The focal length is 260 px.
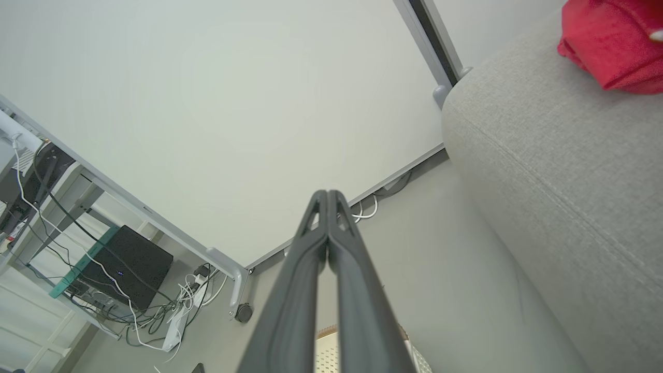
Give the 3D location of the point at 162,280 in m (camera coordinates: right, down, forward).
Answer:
(-1.331, 0.758, 1.979)

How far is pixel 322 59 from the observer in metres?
0.639

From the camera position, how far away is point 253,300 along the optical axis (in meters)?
0.992

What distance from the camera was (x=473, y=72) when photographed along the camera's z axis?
416mm

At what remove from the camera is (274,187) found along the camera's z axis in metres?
0.837

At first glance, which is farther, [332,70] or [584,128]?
[332,70]

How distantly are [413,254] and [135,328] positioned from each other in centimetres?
186.2

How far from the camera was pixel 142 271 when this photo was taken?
1.869 meters

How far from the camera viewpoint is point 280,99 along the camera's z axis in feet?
2.254

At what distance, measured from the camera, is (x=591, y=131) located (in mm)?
202

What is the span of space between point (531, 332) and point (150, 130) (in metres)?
0.999

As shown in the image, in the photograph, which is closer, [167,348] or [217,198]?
[217,198]

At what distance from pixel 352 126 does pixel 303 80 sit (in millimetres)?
185

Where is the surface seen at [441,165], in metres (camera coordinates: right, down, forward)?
(0.370, -0.065, 0.838)

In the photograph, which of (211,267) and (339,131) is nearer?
(339,131)

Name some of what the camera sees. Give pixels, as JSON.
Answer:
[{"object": "clothing", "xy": [611, 41]}]

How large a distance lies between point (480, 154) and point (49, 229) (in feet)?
5.174

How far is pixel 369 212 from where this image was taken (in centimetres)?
90.5
